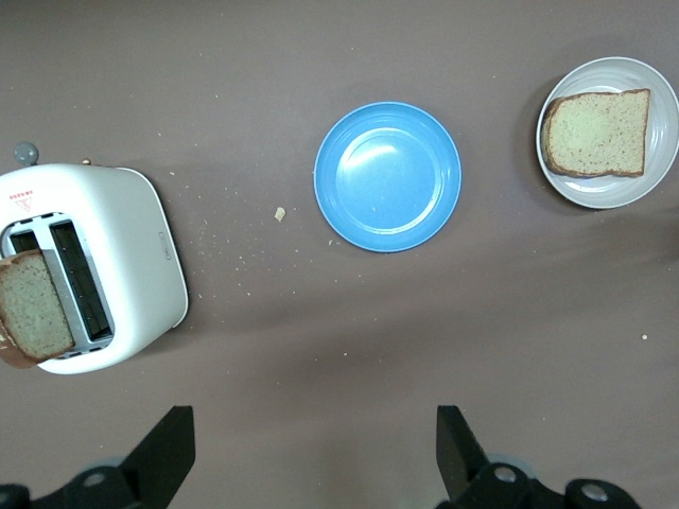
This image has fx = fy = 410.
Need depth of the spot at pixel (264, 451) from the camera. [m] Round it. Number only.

0.63

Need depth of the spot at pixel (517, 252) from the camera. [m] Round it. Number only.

0.60

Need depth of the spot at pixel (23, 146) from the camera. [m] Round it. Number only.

0.42

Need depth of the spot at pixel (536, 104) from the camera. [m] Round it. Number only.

0.57

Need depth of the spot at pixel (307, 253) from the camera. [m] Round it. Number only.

0.59

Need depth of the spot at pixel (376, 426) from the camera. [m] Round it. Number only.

0.63

